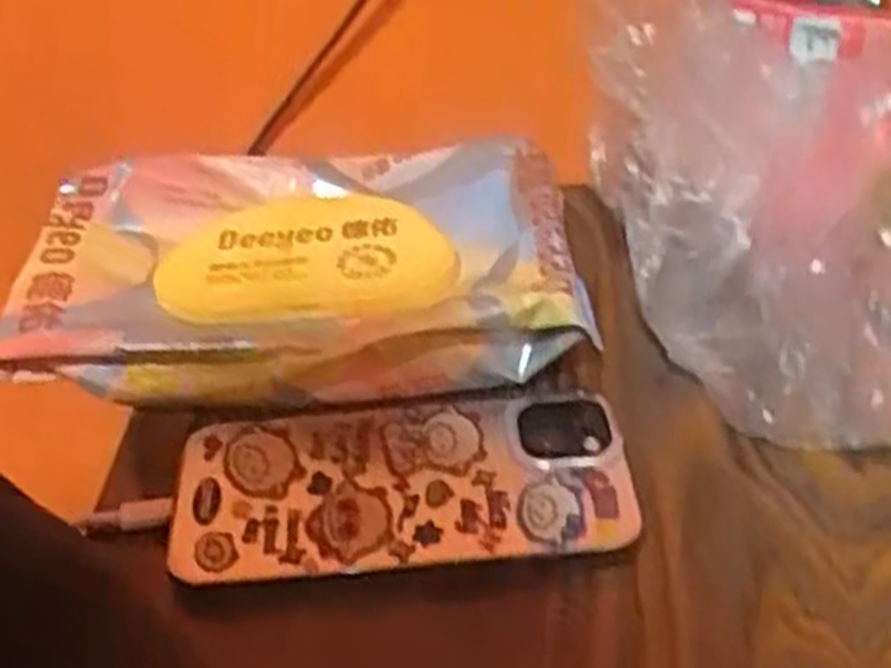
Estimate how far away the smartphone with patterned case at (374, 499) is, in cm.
38.0
